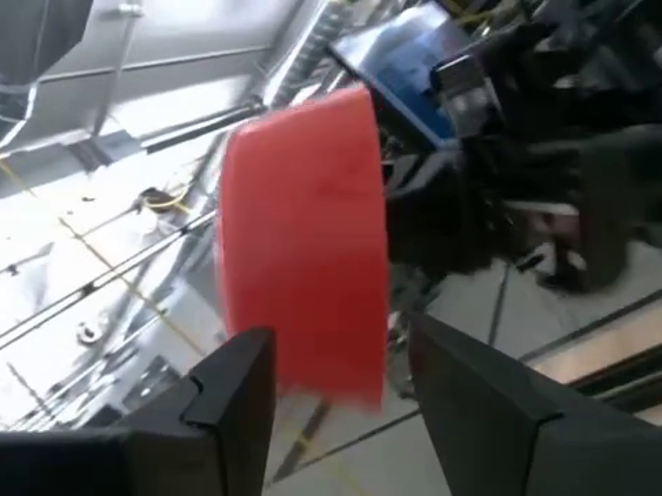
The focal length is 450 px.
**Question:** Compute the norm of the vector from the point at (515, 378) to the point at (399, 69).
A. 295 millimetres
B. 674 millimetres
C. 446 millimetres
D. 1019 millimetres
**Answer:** D.

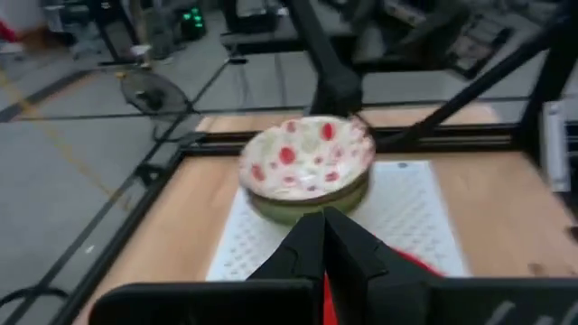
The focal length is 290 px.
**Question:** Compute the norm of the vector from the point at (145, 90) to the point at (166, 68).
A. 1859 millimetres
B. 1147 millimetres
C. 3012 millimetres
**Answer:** A.

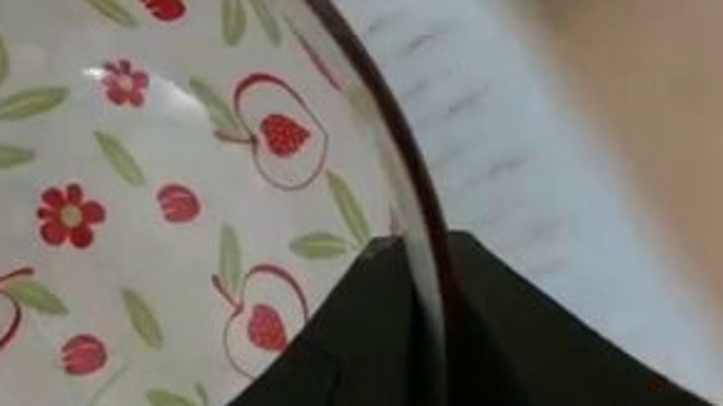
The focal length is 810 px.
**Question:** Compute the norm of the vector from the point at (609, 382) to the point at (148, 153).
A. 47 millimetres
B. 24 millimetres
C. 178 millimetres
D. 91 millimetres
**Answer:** D.

